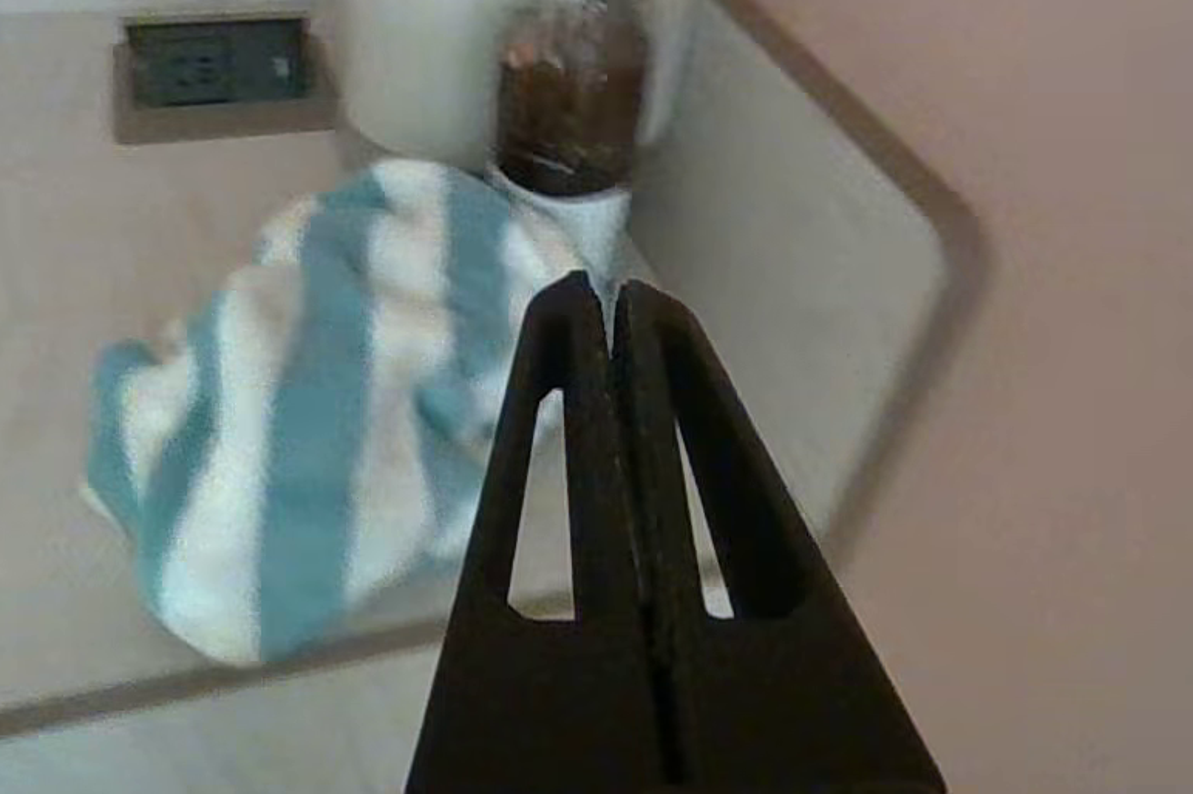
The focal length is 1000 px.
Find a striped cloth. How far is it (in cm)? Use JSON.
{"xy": [289, 450], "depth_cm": 31.3}
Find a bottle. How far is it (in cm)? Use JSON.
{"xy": [577, 37], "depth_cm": 37.8}
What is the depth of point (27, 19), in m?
0.63
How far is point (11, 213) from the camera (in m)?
0.51
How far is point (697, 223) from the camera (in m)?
0.47
